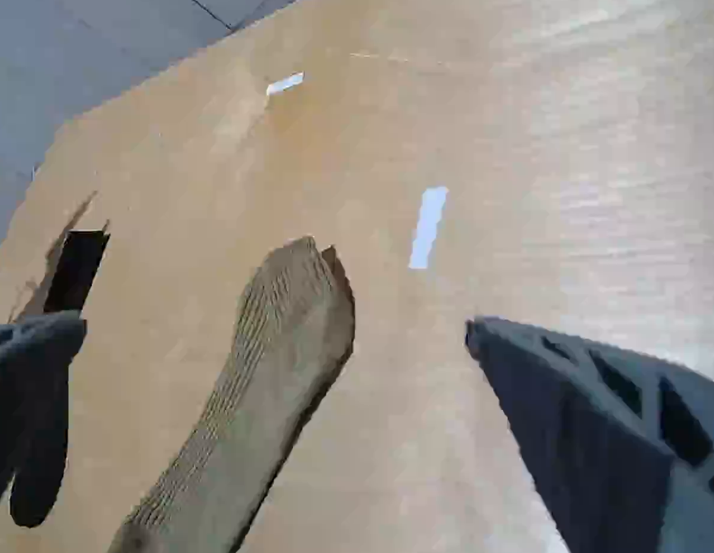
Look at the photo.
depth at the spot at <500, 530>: 0.221 metres
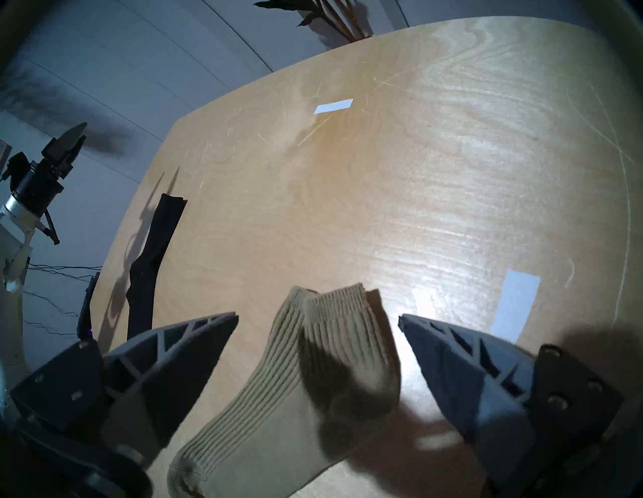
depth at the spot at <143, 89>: 1.674 metres
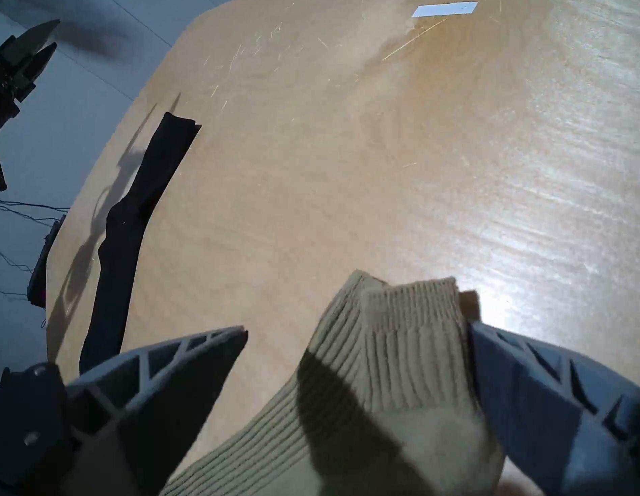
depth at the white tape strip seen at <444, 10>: 0.176 metres
